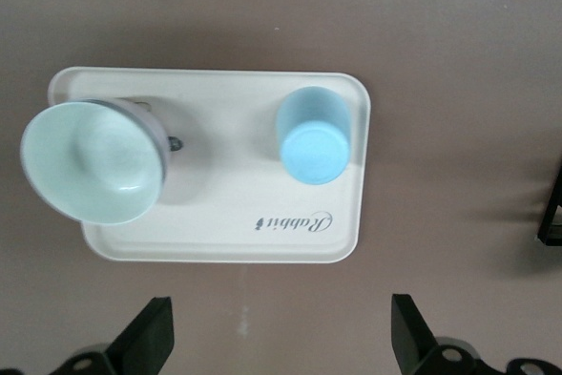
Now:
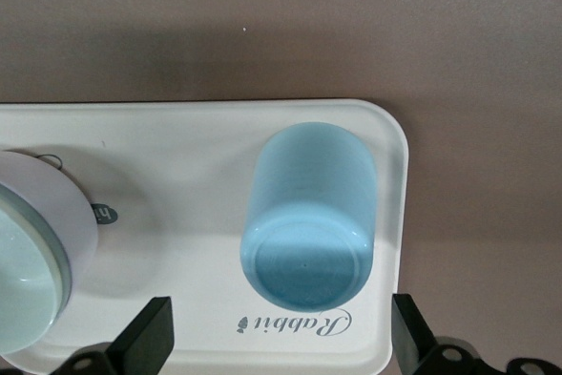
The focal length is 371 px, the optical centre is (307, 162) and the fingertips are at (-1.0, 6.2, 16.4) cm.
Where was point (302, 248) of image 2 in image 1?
[313, 144]
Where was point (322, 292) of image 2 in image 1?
[323, 171]
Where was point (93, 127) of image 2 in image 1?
[174, 85]
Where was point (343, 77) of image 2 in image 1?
[333, 60]
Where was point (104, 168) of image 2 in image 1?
[178, 112]
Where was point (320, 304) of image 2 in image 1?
[321, 179]
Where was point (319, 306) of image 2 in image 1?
[321, 180]
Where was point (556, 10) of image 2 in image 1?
[452, 27]
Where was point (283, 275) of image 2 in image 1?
[303, 161]
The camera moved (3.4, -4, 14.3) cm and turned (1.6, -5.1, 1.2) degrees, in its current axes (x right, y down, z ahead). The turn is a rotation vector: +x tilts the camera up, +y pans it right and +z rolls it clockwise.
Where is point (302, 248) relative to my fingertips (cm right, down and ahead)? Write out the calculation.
In image 1: (313, 144)
Lens distortion: small
Without the rotation = (313, 144) rotated by (-1.6, 5.1, -1.2) degrees = (346, 154)
Parallax in y = 154 - 248 = -94 px
Pixels from centre = 154 - 162 = -8 px
Depth = (focal length * move down - pixels from centre * move ahead) / parallax = (371 * (-4) - (-8) * 14.3) / (-94) = (-1484 - (-114.4)) / (-94) = -1369.6 / (-94) = 14.6 cm
Right of the camera = (x - centre x) * depth / focal length = (302 - 307) * 14.6 / 371 = -0.2 cm
Down from the camera = (y - centre y) * depth / focal length = (248 - 162) * 14.6 / 371 = 3.4 cm
From the fingertips = (right, down, depth) - fingertips = (-0.2, 3.4, 14.6) - (-1.0, 6.2, 16.4) = (0.8, -2.8, -1.8) cm
Between the fingers? no
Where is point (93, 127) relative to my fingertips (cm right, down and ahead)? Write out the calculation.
In image 1: (174, 85)
Lens distortion: small
Without the rotation = (174, 85) rotated by (-1.6, 5.1, -1.2) degrees = (209, 100)
Parallax in x = 209 - 93 = 116 px
Pixels from centre = 209 - 307 = -98 px
Depth = (focal length * move right - pixels from centre * move ahead) / parallax = (371 * 3.4 - (-98) * 14.3) / 116 = (1261.4 - (-1401.4)) / 116 = 2662.8 / 116 = 23.0 cm
Right of the camera ~ -13.5 cm
Down from the camera ~ -2.2 cm
From the fingertips = (right, down, depth) - fingertips = (-13.5, -2.2, 23.0) - (-1.0, 6.2, 16.4) = (-12.5, -8.4, 6.6) cm
Between the fingers? no
